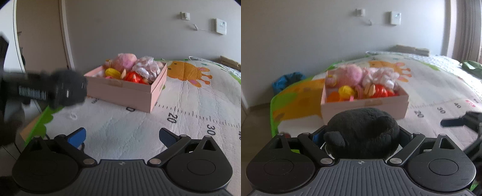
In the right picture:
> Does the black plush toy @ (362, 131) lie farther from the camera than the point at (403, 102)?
no
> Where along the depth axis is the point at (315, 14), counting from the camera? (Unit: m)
Looks like 0.821 meters.
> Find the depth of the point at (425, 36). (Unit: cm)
129.5 centimeters from the camera.
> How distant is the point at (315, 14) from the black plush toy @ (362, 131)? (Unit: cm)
It's about 116.0 centimeters.
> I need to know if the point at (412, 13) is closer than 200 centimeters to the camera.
yes
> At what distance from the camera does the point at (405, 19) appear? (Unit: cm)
The point at (405, 19) sits about 110.1 centimeters away.
